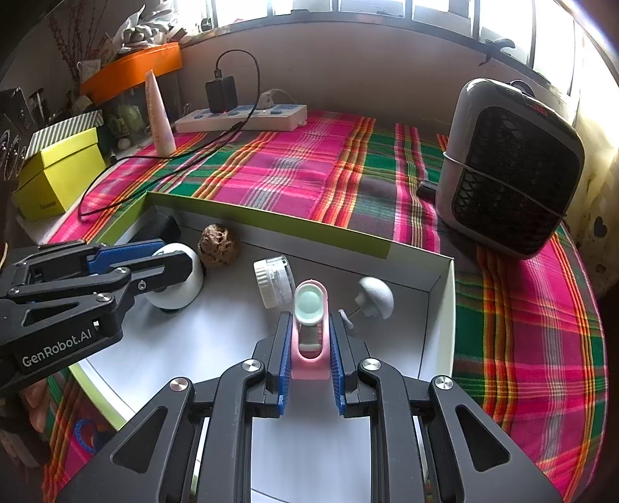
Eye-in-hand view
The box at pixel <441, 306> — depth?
11.1 cm

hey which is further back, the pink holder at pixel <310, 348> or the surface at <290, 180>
the surface at <290, 180>

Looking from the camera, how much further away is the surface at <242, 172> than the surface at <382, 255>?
10.7 cm

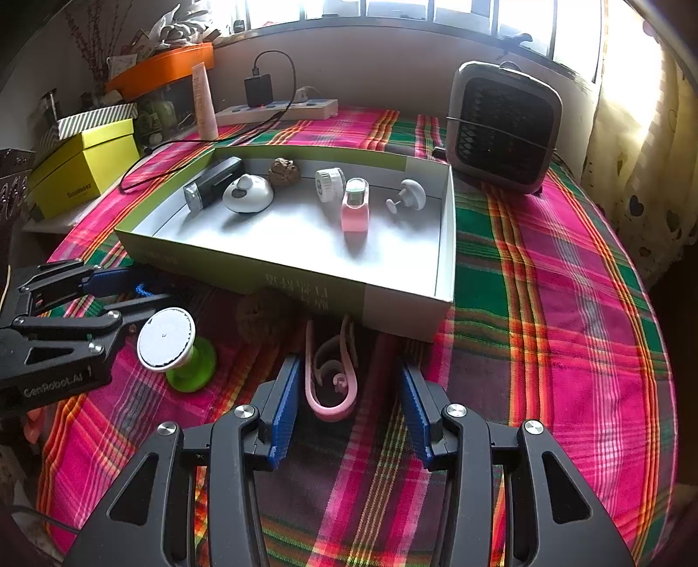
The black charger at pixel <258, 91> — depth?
38.3 cm

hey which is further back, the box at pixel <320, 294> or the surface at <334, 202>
the surface at <334, 202>

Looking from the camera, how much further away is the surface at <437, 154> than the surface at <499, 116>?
10.0 cm

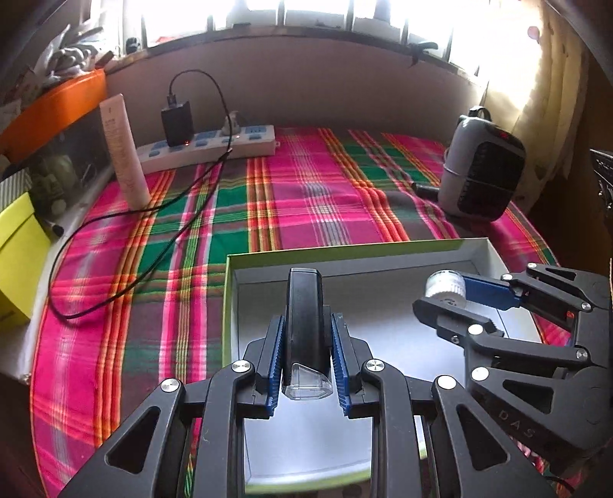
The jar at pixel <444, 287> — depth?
12.2 cm

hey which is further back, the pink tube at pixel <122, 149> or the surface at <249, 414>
the pink tube at pixel <122, 149>

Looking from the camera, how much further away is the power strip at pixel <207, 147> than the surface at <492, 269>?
11.4 cm

